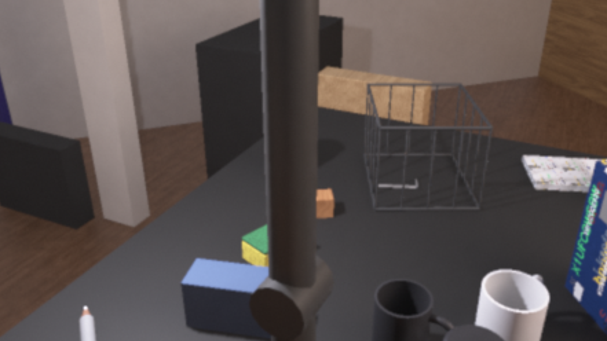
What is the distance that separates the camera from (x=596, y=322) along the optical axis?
0.756 metres

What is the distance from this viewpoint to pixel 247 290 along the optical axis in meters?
0.715

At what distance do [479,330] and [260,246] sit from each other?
0.369m

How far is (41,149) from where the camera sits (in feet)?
7.909

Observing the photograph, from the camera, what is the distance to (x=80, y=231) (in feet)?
8.327

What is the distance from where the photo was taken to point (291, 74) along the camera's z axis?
0.418 meters

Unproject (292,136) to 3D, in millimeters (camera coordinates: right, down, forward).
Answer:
(-8, -26, 442)

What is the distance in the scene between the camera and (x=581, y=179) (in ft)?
3.545

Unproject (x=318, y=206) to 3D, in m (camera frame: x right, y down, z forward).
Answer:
(0.027, 0.062, 0.982)

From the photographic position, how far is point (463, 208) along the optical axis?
1.004 metres

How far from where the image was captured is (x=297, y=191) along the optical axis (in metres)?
0.466

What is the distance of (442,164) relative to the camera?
1167 millimetres

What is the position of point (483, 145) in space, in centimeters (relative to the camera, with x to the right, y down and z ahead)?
(40.2, -5.7, 124.8)
